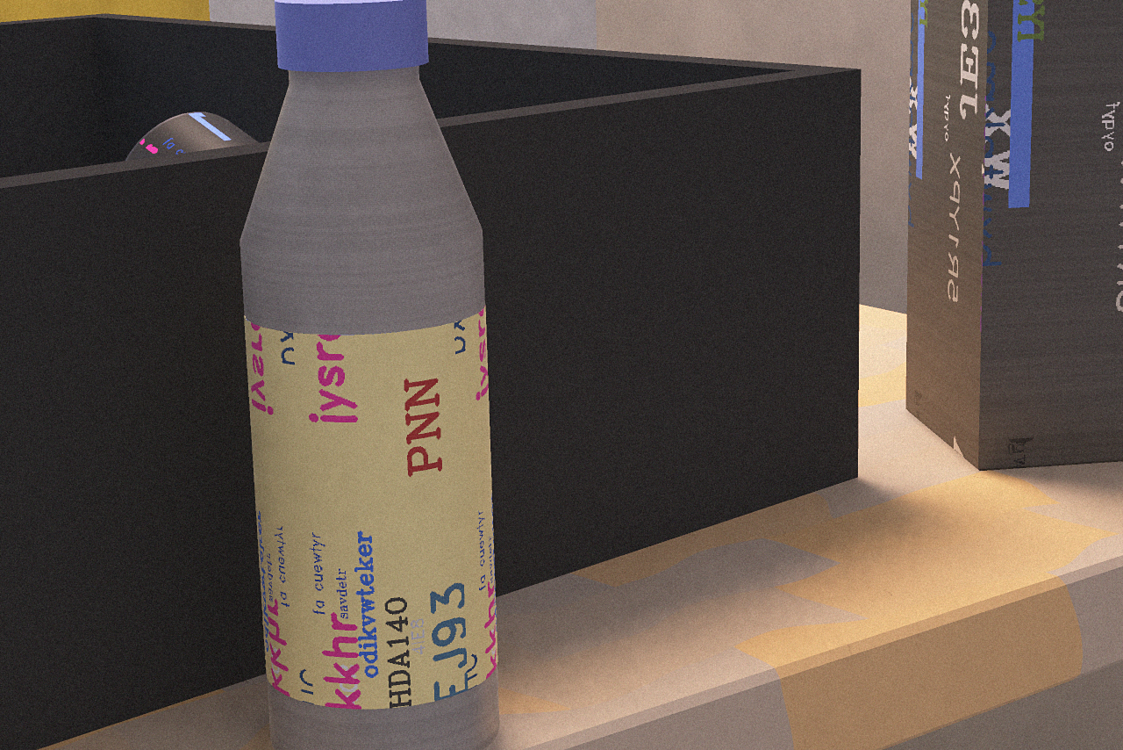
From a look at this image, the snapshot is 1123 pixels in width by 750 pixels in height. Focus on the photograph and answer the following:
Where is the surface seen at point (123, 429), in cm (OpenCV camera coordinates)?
(-9.4, 1.2, 46.5)

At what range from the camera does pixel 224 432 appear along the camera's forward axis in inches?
19.01

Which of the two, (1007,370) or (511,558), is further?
(1007,370)

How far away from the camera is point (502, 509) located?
545mm

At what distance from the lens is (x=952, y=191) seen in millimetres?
653

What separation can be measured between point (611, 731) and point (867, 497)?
0.582 ft

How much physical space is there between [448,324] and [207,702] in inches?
4.54

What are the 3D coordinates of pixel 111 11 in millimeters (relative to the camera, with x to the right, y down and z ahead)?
(-262, -211, 1267)

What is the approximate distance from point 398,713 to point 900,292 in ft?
1.91

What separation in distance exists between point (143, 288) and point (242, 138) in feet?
0.85

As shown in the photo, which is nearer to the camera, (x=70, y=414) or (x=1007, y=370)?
(x=70, y=414)

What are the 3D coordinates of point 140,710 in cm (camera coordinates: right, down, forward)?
(-9.3, 7.4, 47.9)

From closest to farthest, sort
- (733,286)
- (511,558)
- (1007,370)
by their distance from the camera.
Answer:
(511,558) → (733,286) → (1007,370)

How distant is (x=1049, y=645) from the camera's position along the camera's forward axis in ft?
1.81

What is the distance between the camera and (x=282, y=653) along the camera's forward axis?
0.45 m

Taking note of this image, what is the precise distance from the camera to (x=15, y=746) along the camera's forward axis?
0.46 meters

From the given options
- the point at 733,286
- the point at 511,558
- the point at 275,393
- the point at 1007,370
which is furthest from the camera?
the point at 1007,370

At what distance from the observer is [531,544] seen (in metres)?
0.55

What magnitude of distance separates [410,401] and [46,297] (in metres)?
0.08

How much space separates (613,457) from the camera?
0.57 m

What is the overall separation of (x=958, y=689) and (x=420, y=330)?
0.19 m

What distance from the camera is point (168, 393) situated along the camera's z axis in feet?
1.55
